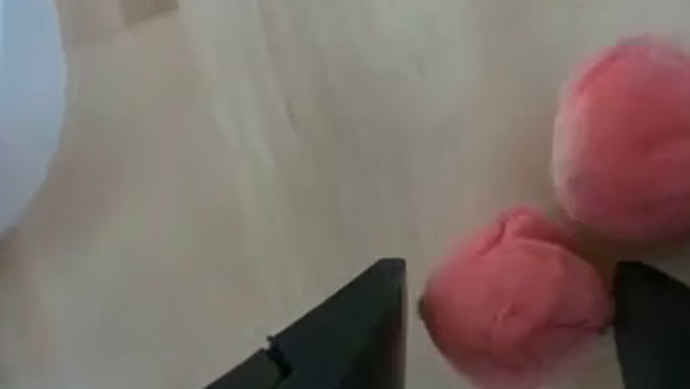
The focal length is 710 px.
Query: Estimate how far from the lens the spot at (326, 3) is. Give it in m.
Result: 0.127 m.
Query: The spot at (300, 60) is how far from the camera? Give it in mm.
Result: 129 mm.
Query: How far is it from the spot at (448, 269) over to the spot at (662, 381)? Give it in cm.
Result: 3.2 cm.
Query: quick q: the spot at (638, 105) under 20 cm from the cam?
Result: Yes.
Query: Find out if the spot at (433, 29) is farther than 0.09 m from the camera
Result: Yes.
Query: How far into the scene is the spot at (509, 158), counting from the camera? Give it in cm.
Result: 11.8 cm.
